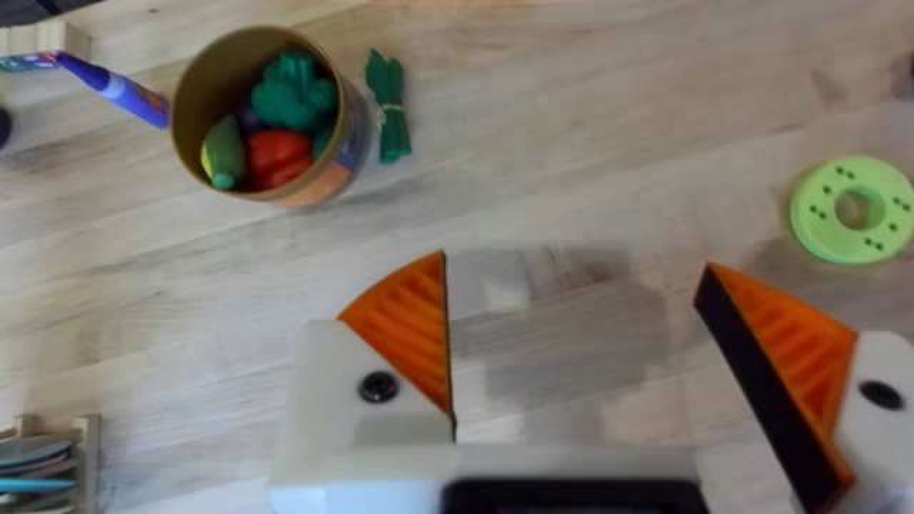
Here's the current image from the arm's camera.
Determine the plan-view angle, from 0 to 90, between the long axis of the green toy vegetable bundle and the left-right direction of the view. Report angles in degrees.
Approx. 84°
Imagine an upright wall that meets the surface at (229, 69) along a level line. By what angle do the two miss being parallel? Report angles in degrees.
Approx. 11°
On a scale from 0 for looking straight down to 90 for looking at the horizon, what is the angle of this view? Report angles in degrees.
Approx. 8°
